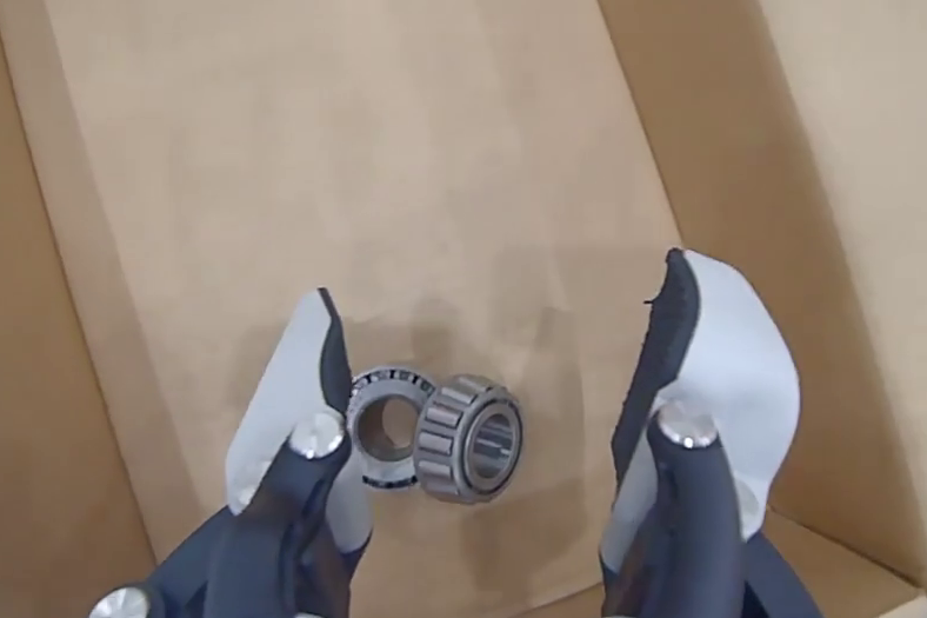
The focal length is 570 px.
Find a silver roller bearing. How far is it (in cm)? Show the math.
Location: (468, 446)
Edges: (458, 500), (480, 376)
Apparent span = sqrt((480 - 458)^2 + (500 - 376)^2) = 126 px
Physical span ≈ 3.5 cm
Depth = focal length * physical span / apparent span = 570 * 3.5 / 126 = 15.8 cm
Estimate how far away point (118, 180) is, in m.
0.179
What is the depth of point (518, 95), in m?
0.189
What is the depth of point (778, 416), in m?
0.085
